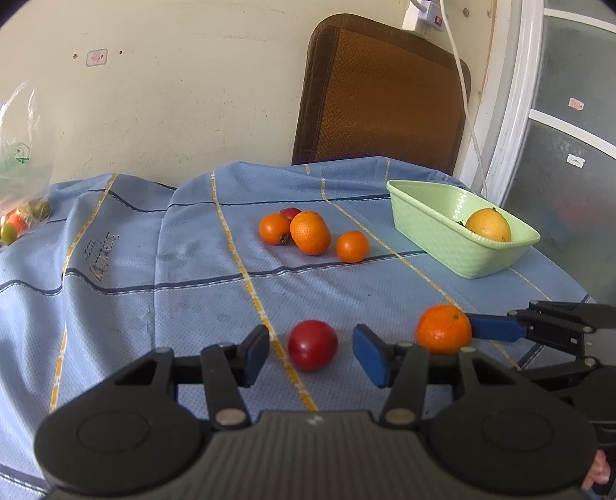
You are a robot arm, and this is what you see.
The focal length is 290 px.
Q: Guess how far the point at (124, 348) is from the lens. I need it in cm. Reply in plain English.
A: About 13.8 cm.
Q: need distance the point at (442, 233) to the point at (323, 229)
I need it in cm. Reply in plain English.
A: Around 12.1 cm, point to point.
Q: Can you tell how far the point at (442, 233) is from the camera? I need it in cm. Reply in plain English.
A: Maybe 26.3 cm.
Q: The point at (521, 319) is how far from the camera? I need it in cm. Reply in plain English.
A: Somewhere near 15.3 cm.
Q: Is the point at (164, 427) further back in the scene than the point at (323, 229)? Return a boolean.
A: False
